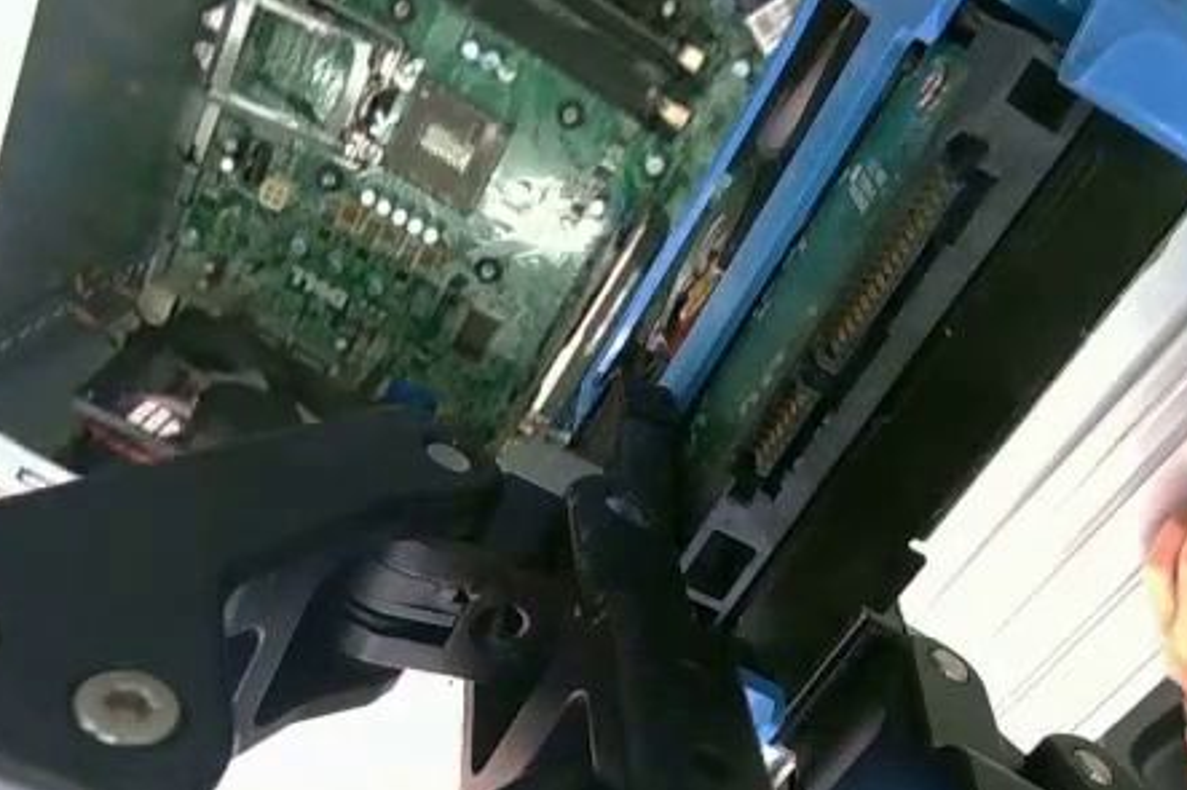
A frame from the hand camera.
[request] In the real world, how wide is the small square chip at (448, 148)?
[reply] 0.04 meters.
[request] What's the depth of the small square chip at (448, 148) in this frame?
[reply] 0.43 meters.
